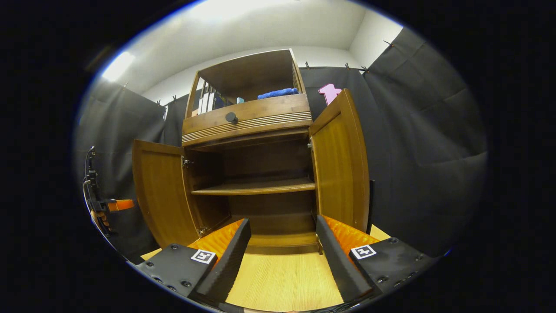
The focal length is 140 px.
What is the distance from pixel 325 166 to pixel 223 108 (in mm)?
481

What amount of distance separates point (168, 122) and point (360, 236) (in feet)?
5.153

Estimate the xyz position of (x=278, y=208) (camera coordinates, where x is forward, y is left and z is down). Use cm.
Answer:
(85.5, 0.4, 35.4)

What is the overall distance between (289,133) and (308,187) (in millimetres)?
235

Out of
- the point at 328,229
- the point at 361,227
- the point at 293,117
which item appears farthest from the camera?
the point at 293,117

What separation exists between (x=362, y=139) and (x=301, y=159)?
0.650 metres

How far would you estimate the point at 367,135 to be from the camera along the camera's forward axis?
35.01 inches

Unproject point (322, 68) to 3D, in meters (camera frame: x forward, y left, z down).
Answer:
(0.995, -0.406, -0.967)

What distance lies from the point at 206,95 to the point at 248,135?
1.442 feet

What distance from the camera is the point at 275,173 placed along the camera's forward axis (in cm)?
86.5

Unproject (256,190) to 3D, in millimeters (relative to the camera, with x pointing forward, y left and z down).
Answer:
(534, 92, 136)

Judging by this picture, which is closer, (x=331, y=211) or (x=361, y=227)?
(x=361, y=227)

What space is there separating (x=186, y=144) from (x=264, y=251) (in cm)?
72.0

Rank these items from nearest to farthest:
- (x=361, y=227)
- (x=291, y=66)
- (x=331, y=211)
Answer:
(x=361, y=227) < (x=331, y=211) < (x=291, y=66)

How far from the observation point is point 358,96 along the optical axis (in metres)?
0.916

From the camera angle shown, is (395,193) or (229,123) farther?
(395,193)

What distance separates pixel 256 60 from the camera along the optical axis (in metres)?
0.656

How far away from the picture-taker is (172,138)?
999mm

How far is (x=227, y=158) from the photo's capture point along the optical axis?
2.994 feet

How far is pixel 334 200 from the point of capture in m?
0.329

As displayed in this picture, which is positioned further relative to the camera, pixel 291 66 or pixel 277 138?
pixel 291 66

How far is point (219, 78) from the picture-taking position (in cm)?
76.1

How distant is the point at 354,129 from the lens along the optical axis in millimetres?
199
